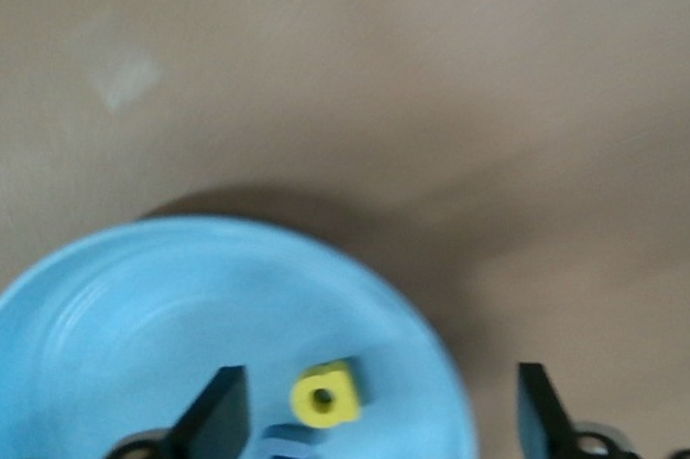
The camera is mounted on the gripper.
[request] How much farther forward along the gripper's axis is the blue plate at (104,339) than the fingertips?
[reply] Approx. 0.052 m.
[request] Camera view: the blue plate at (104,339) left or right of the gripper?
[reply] Left!
